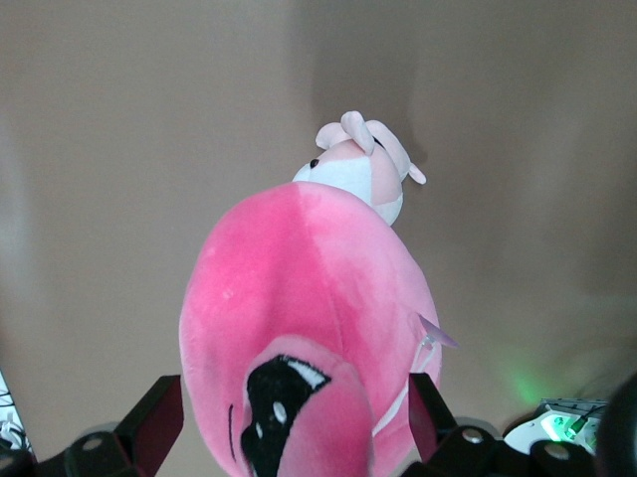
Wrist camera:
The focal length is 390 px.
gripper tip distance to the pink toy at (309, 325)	1.1in
